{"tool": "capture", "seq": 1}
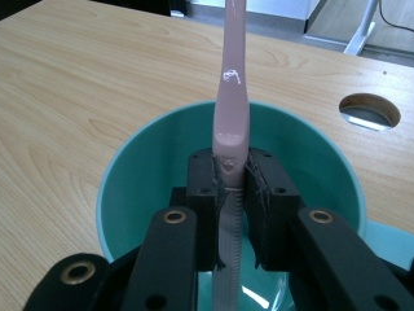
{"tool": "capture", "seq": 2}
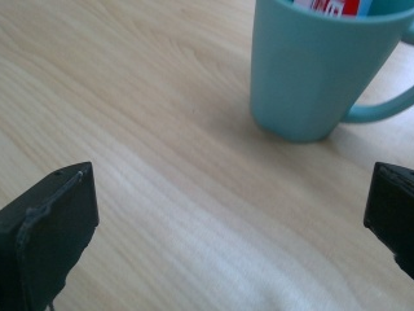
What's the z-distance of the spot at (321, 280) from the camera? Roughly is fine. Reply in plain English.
In this image, the depth of the spot at (321, 280) is roughly 6 inches.
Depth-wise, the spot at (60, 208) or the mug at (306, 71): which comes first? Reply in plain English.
Of the spot at (60, 208) and the mug at (306, 71), the one in front from the camera's view is the spot at (60, 208).
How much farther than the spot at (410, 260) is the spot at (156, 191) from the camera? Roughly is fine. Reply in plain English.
Seen from the camera, the spot at (156, 191) lies further off than the spot at (410, 260) by about 5 inches.
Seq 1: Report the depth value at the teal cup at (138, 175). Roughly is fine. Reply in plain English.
Relative to the camera, the teal cup at (138, 175) sits at a depth of 5 inches.
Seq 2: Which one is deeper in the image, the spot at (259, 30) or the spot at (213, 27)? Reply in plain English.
For the spot at (213, 27) versus the spot at (259, 30), the deeper object is the spot at (213, 27).
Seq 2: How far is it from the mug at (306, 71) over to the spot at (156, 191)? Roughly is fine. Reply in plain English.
A straight line from the mug at (306, 71) to the spot at (156, 191) would be 5 inches long.
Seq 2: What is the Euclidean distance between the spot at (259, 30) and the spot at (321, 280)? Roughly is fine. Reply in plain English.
The estimated distance from the spot at (321, 280) to the spot at (259, 30) is 6 inches.
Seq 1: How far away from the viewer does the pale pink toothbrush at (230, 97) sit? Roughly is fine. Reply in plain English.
The camera is separated from the pale pink toothbrush at (230, 97) by 4 inches.
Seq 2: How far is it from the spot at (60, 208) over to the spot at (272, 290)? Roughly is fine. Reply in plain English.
distance from the spot at (60, 208) to the spot at (272, 290) is roughly 5 inches
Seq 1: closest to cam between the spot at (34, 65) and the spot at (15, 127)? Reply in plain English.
Between the spot at (34, 65) and the spot at (15, 127), the one that comes first in depth is the spot at (15, 127).
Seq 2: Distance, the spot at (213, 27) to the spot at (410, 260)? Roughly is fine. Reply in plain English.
A string stretched from the spot at (213, 27) to the spot at (410, 260) would measure 12 inches.
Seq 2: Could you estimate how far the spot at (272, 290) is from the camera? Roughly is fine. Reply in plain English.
Along the camera's viewing axis, the spot at (272, 290) is 6 inches out.
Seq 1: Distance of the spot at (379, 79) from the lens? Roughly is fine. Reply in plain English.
The spot at (379, 79) lies at roughly 11 inches from the camera.
